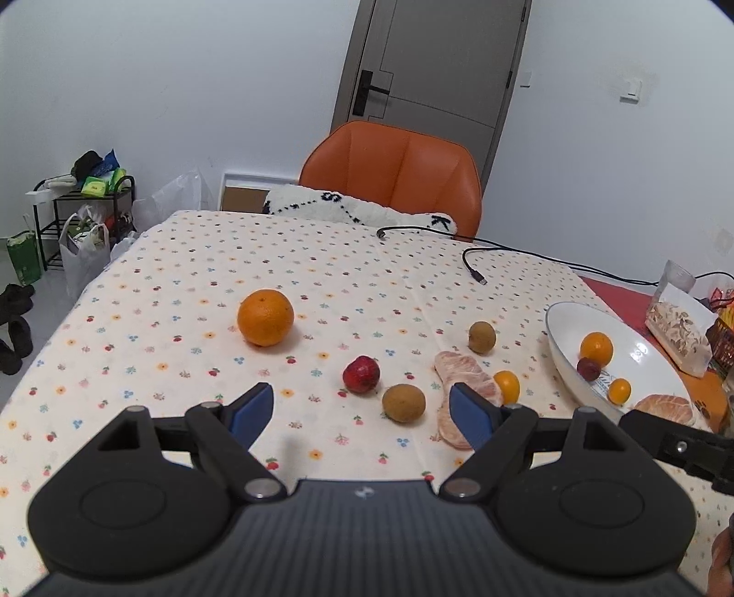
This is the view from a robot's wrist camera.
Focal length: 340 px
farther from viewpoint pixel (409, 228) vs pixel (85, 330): pixel (409, 228)
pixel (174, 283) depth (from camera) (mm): 288
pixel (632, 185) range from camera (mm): 819
